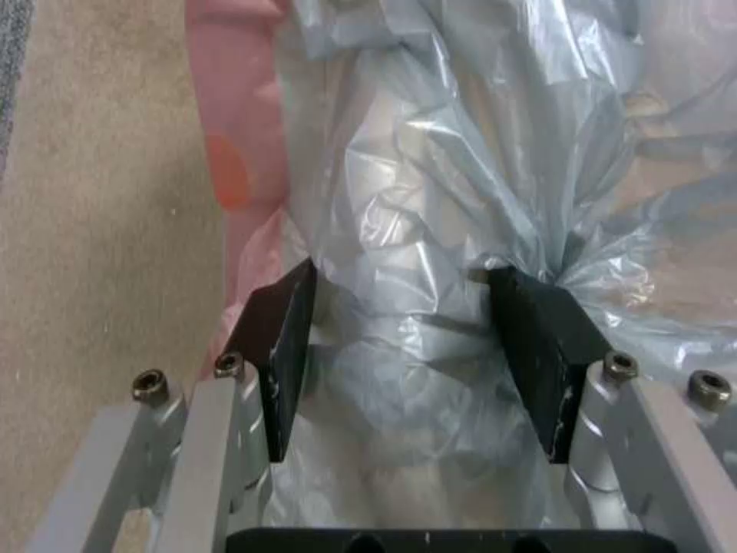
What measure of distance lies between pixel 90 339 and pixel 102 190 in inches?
3.90

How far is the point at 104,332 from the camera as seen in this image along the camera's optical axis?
1.036 feet

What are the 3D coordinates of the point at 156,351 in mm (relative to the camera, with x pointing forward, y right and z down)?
(321, -183, 48)

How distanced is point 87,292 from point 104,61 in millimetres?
165

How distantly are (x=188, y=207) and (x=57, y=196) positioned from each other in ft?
0.358

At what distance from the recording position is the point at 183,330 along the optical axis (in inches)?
12.89

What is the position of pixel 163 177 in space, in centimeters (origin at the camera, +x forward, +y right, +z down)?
(34.4, -19.0, -6.9)

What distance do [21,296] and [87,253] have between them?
0.179 feet

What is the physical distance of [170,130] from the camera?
13.84 inches

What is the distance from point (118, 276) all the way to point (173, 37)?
18.2 cm

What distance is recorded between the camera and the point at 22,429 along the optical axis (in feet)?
0.964

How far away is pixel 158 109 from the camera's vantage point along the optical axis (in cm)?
35.2

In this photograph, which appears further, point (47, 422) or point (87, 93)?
point (87, 93)

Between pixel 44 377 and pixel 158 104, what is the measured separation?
7.92 inches

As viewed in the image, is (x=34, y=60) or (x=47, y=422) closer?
(x=47, y=422)

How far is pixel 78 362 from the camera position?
1.013 ft

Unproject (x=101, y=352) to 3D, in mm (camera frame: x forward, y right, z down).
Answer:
(313, -225, 48)

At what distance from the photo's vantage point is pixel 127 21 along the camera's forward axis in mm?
359

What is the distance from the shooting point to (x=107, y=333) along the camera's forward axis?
0.316 metres

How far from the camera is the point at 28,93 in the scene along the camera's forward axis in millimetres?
334
